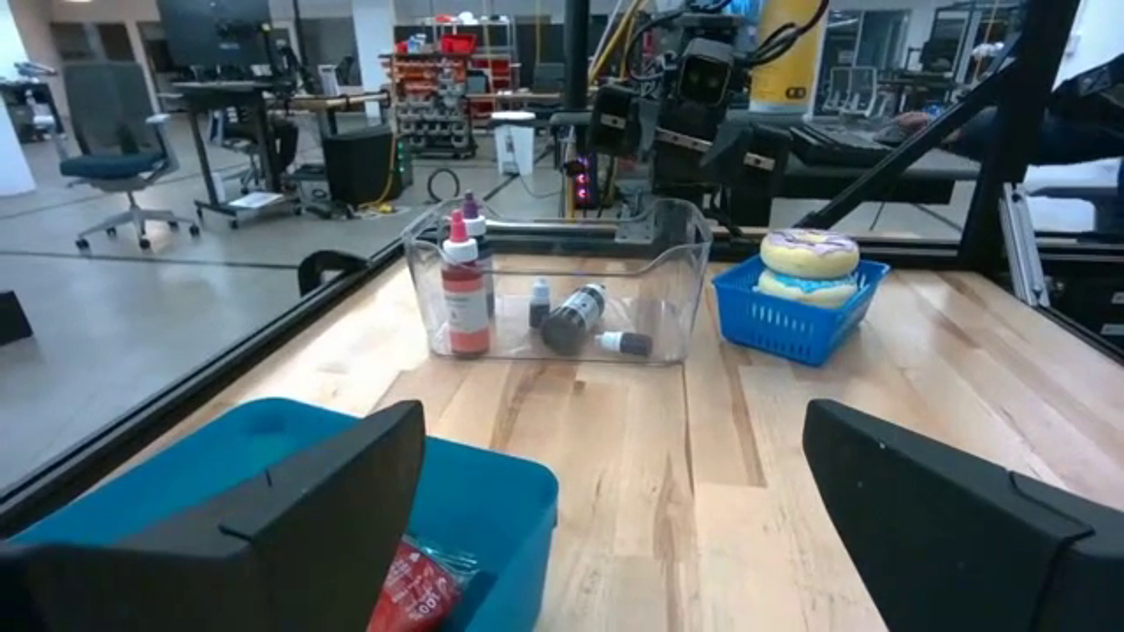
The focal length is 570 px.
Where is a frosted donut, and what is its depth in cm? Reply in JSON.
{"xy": [805, 253], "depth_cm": 47.7}
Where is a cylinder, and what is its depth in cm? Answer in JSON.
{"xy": [782, 90], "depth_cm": 99.8}
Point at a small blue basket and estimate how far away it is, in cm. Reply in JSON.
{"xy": [785, 327], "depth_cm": 47.1}
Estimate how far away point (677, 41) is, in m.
0.561
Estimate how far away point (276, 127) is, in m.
4.240
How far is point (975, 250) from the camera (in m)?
0.673
